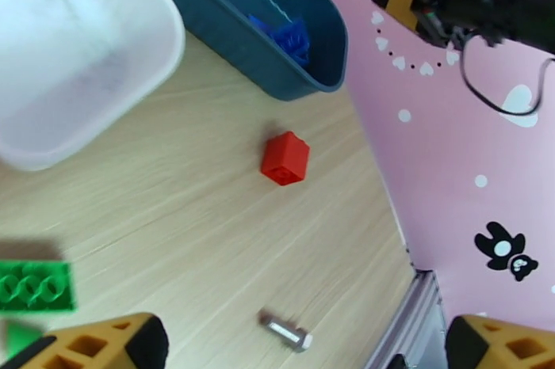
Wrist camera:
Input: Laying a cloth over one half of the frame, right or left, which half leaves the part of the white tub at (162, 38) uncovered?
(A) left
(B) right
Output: (B) right
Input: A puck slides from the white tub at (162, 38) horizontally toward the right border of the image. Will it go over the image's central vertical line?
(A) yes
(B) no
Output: (A) yes
